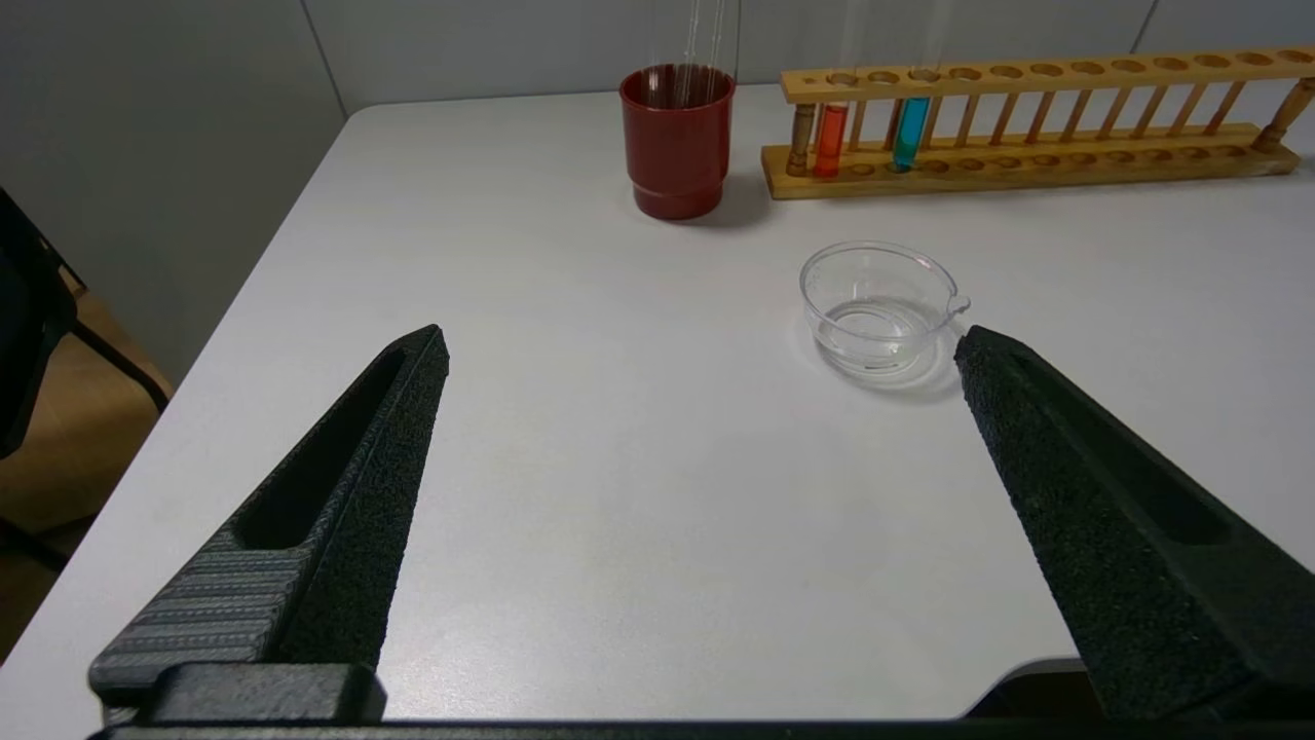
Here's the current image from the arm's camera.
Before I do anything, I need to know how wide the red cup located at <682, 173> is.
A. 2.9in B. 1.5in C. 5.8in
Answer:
A.
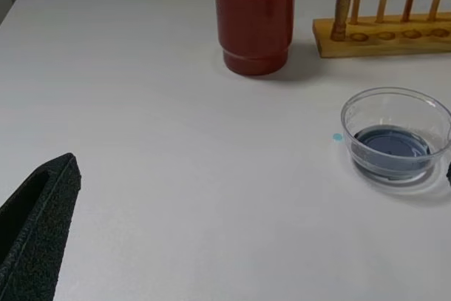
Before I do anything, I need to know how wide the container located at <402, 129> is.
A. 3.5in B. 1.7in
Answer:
A.
